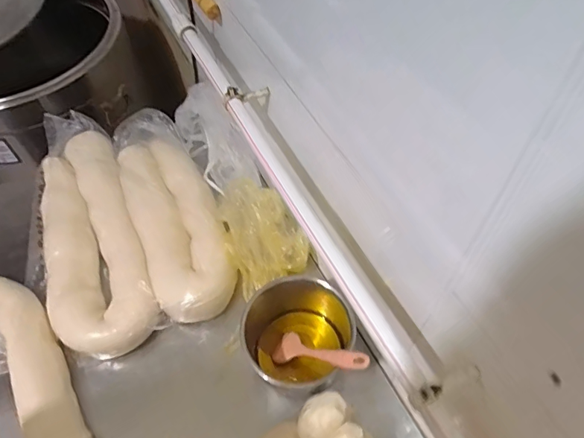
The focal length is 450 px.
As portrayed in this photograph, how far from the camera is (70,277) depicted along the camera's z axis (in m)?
0.629

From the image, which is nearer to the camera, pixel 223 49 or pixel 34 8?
pixel 223 49

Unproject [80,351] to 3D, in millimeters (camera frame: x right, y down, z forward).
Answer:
(-284, 178, 604)

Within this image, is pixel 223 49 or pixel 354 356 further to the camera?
pixel 223 49

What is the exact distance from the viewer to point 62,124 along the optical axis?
2.717 ft

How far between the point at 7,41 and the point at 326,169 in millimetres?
768

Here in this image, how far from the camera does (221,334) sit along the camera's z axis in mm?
643

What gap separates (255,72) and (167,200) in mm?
281

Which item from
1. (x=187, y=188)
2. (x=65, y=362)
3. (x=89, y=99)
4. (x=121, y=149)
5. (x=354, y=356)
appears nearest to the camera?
(x=354, y=356)

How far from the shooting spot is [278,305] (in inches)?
24.30

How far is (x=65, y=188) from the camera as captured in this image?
734 mm

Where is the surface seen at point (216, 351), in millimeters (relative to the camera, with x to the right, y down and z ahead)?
(-107, 187, 636)

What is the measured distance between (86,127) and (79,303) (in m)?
0.373

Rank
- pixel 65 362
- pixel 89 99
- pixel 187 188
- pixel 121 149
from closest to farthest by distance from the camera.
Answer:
pixel 65 362, pixel 187 188, pixel 121 149, pixel 89 99

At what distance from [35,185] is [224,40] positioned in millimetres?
402

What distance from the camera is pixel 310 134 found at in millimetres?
692

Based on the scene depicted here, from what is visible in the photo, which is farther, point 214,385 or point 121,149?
point 121,149

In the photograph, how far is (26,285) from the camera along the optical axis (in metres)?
0.668

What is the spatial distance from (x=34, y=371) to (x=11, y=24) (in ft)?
2.586

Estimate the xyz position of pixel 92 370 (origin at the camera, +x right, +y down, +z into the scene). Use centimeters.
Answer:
(-27.4, 20.8, 61.8)

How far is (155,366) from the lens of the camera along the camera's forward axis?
0.634 m

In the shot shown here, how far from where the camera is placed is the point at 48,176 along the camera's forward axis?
750 mm

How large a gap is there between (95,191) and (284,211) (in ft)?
1.065
